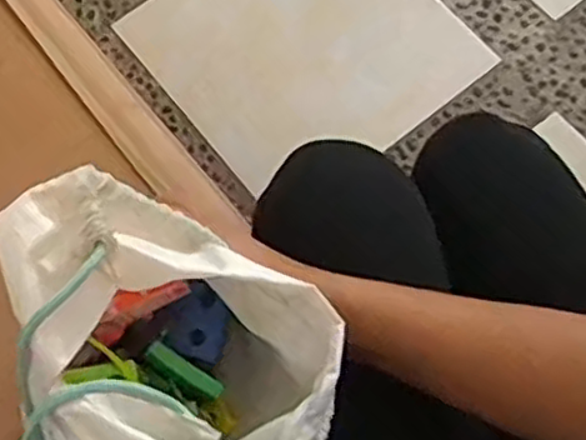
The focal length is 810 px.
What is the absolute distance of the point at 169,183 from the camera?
2.285 feet

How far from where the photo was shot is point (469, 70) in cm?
115.7

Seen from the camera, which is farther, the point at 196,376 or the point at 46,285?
the point at 196,376

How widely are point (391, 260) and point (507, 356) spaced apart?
150 millimetres

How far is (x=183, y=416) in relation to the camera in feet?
1.284

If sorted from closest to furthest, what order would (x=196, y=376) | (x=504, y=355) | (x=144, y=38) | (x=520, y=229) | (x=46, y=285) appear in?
(x=46, y=285)
(x=504, y=355)
(x=196, y=376)
(x=520, y=229)
(x=144, y=38)

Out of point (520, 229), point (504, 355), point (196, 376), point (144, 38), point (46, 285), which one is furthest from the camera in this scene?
point (144, 38)

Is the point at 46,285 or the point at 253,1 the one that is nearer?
the point at 46,285

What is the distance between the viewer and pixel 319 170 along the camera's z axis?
1.955ft

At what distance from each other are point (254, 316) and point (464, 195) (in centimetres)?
23.0

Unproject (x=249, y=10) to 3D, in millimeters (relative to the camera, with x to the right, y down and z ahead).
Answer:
(-63, -300, 1135)

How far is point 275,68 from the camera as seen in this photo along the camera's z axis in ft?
3.787

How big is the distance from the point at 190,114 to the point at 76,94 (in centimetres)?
44.8

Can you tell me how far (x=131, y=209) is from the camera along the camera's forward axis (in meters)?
0.426

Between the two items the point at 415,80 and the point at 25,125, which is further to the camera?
the point at 415,80

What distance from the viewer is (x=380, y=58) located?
1.154m

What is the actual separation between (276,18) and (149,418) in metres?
0.846

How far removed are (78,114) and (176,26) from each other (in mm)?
459

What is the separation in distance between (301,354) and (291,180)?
0.540 feet

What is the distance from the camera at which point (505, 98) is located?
1.140m

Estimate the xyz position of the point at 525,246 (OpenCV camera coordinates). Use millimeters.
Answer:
(172, 19, 608)

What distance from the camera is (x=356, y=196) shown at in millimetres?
589

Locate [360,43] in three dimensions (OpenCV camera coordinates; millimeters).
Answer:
(97, -254, 1148)
